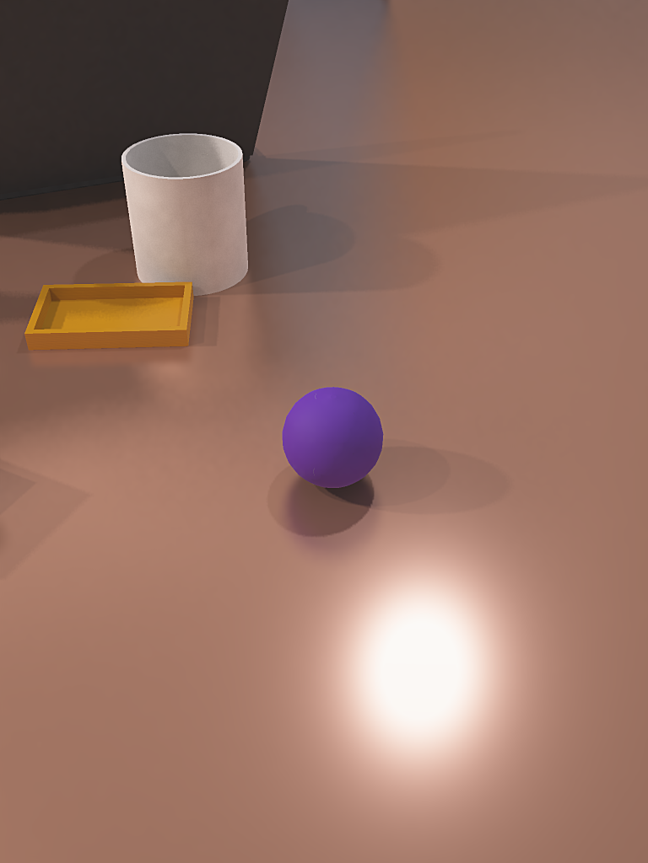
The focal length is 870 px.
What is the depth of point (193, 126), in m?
0.796
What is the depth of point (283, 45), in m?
1.198
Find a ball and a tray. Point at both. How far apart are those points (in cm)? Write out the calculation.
Ball: pixel (332, 437), depth ≈ 45.9 cm
Tray: pixel (111, 316), depth ≈ 63.4 cm
Offset across the image ≈ 18.2 cm
Depth offset = 63.4 - 45.9 = 17.5 cm
Total distance = sqrt(offset across the image^2 + depth offset^2) = sqrt(18.2^2 + 17.5^2) = 25.2 cm
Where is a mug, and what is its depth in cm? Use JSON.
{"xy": [187, 211], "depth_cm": 62.1}
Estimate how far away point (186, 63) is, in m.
0.718
